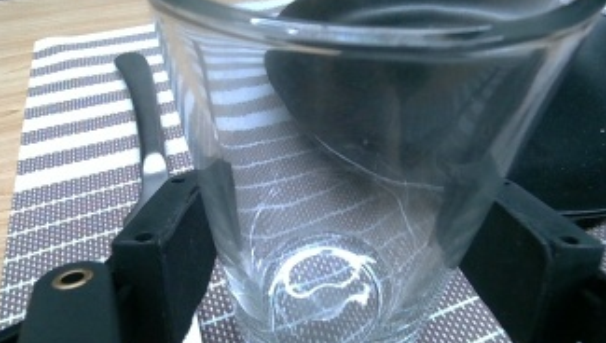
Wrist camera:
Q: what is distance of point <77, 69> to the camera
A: 24 centimeters
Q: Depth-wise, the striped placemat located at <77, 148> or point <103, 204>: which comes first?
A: point <103, 204>
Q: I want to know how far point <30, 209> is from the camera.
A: 16 centimeters
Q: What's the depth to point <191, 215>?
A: 8 centimeters
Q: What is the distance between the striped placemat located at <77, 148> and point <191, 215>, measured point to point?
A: 14 centimeters
